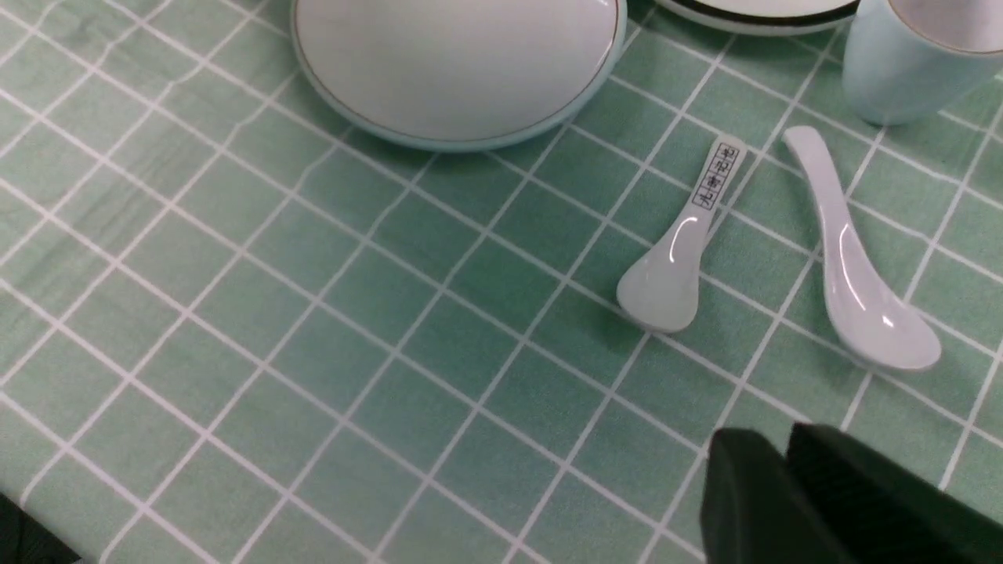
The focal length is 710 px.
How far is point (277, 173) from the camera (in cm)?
37.8
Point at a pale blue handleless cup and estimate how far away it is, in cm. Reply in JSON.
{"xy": [925, 44], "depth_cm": 31.6}
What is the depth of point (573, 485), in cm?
32.0
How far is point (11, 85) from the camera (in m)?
0.397
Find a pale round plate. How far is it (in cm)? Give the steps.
Pixel: (454, 75)
Opposite edges: (306, 75), (608, 75)
Size in pixels = 608 - 306 = 302 px
True size ≈ 16.0 cm
Depth = focal length * true size / size in pixels = 710 * 16.0 / 302 = 37.6 cm
